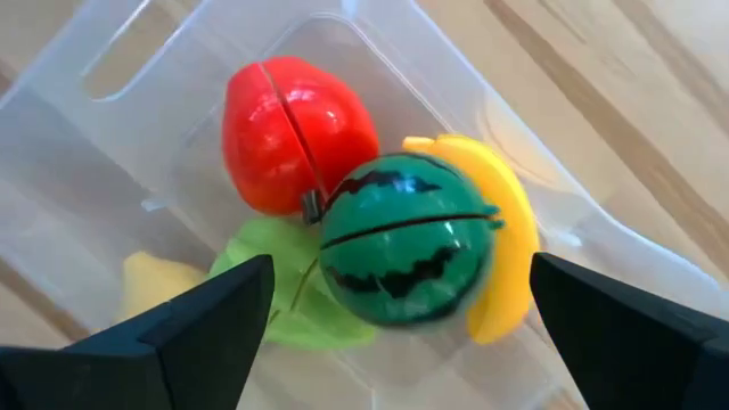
> Which way does the container located at column 117, row 189 travel if it's shoved outward, away from the photo's middle, right or left?
left
> Poking the container located at column 117, row 189 so it moves toward the image's vertical centre line: left or right side?
left
